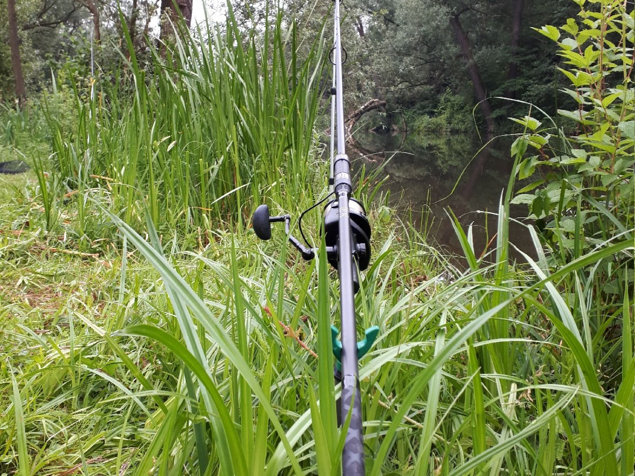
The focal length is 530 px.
Operator: I need the depth offset of the fishing reel located at (327, 232) relative to the green rod rest located at (360, 344), please. (Unit: cm)
Robot: 18.8
Operator: Of the point at (18, 337) and the point at (328, 406), which lies nearer to the camera?
Robot: point at (328, 406)
Operator: Depth of the point at (39, 273) from the viewer? (Unit: cm)
Robot: 90.3
Operator: Straight-line distance, the green rod rest located at (360, 344) to the fishing reel located at (327, 232)? (Unit: cm)
Robot: 21.2
